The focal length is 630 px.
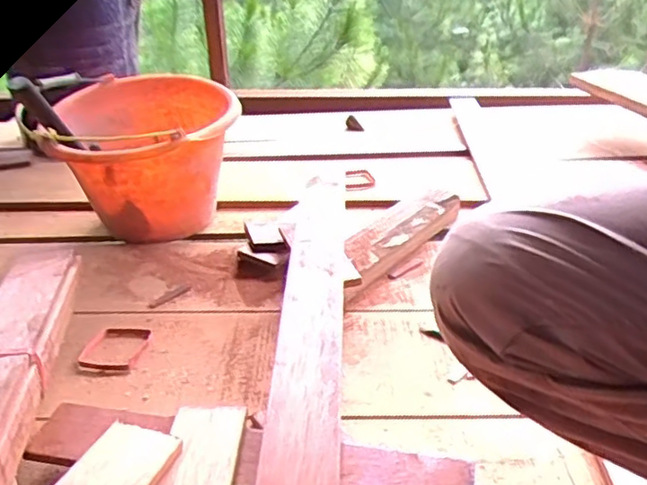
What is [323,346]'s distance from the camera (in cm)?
62.9

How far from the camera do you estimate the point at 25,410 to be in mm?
575

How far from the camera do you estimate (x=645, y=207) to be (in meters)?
0.371

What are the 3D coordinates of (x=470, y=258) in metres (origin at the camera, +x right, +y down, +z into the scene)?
(0.088, 0.009, 0.381)

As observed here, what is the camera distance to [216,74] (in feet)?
6.768

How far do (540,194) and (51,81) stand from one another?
108.6cm

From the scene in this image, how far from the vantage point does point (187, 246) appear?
1.005m

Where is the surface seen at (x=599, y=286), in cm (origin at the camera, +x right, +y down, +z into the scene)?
(15.4, 2.4, 35.4)

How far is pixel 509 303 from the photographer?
1.198 ft

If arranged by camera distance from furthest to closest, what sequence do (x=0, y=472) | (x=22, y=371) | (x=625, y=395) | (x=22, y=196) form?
1. (x=22, y=196)
2. (x=22, y=371)
3. (x=0, y=472)
4. (x=625, y=395)

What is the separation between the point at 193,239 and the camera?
3.383ft

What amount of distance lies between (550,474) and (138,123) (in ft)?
2.745

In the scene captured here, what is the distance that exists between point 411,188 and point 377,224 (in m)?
0.311

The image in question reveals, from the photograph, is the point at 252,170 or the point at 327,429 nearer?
the point at 327,429

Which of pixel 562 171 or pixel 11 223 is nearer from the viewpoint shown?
pixel 11 223

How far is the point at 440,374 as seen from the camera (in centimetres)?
72.9

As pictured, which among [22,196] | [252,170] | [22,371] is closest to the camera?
[22,371]

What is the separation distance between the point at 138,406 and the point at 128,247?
1.155 ft

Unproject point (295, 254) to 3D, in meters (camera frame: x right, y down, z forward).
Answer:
(-0.035, 0.015, 0.785)

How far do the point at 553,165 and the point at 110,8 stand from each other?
1.036 meters

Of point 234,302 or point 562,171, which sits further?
point 562,171

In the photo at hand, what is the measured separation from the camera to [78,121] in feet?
3.352

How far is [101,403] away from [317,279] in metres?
0.274
